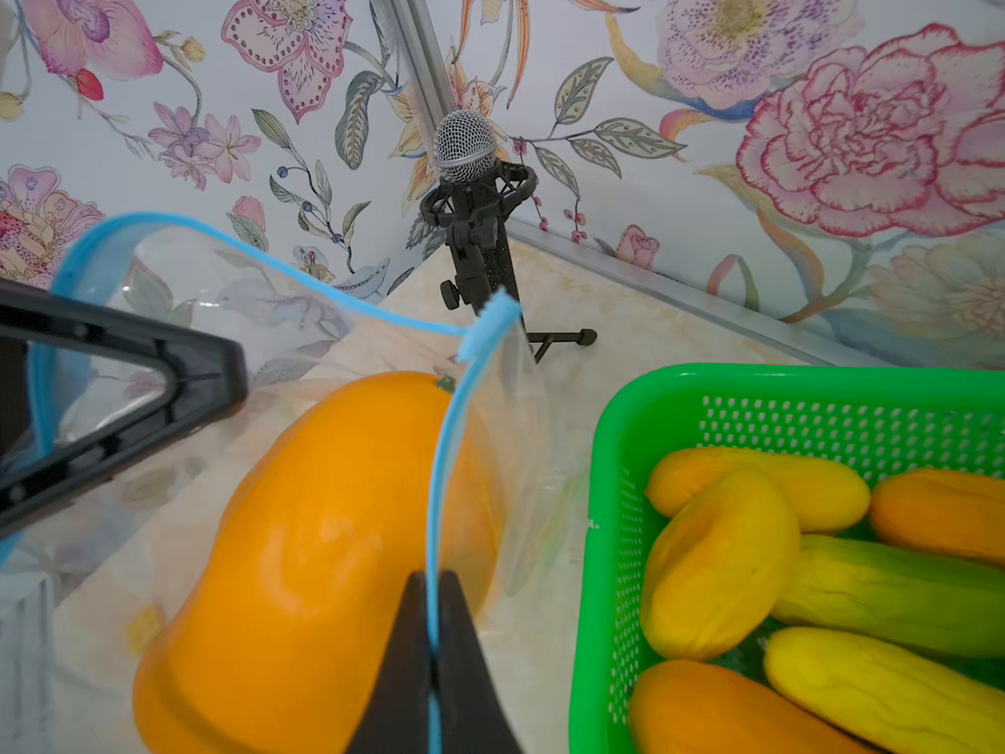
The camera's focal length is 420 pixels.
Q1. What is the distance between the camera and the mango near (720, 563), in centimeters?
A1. Around 23.1 cm.

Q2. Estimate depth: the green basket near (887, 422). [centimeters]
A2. Around 24.8 cm.

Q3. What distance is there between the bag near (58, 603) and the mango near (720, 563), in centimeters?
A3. Around 68.5 cm.

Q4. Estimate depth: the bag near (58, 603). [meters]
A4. Around 0.501 m.

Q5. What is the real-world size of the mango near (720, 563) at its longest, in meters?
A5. Around 0.107 m.

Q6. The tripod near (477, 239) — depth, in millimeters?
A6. Around 287 mm.

